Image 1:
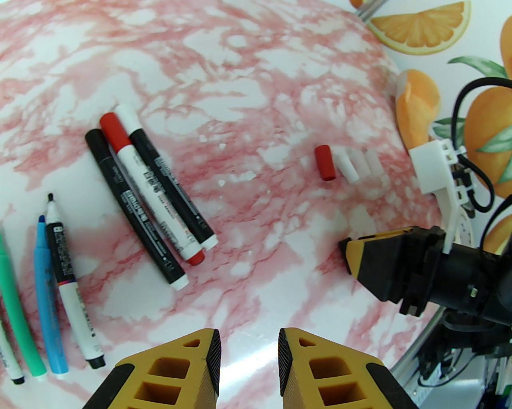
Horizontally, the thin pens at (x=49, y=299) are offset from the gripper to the left.
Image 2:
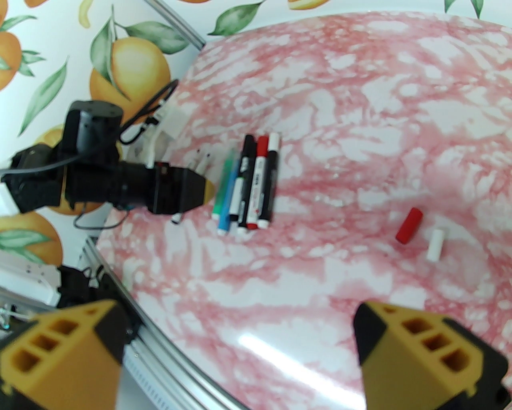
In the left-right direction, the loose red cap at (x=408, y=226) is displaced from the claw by 16.9 cm to the right.
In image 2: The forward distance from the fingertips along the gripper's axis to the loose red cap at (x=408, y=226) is 13.0 cm.
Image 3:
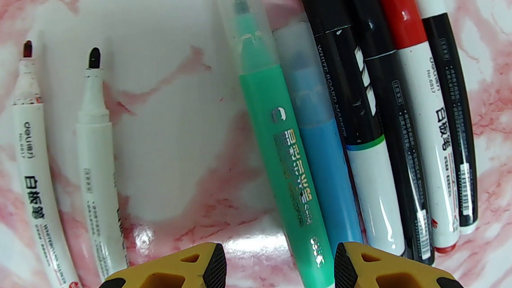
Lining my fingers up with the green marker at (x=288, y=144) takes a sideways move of 0.9 cm to the right.
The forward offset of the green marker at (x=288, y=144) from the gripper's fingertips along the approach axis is 2.4 cm.
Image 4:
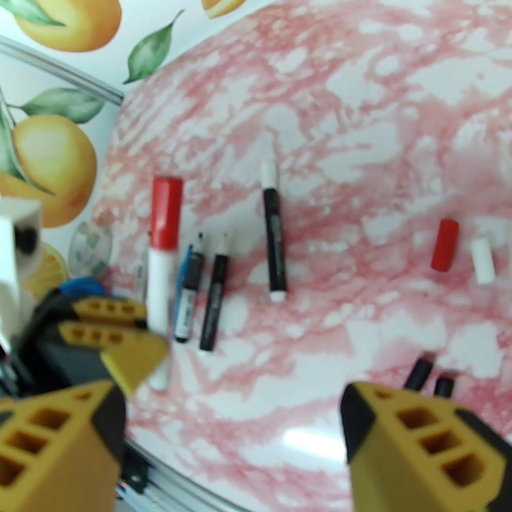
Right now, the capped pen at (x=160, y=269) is 9.9 cm from the gripper tips.
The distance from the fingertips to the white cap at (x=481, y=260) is 19.7 cm.
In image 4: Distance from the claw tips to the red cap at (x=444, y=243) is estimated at 19.4 cm.
